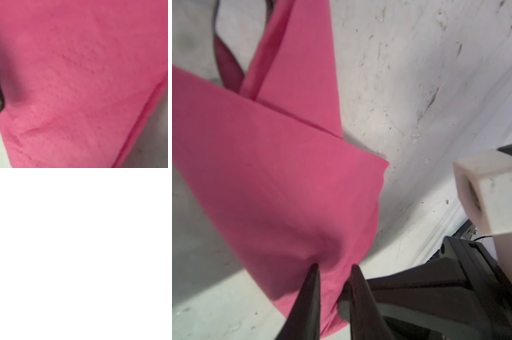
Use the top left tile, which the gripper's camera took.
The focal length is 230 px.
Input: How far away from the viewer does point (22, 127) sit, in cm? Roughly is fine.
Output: approximately 9cm
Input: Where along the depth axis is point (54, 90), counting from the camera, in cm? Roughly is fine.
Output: approximately 7cm
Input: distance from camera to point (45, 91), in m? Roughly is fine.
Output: approximately 0.08m
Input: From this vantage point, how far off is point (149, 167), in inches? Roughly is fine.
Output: approximately 3in
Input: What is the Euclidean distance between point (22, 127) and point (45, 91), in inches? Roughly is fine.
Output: approximately 1in
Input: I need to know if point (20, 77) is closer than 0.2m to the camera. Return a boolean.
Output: true
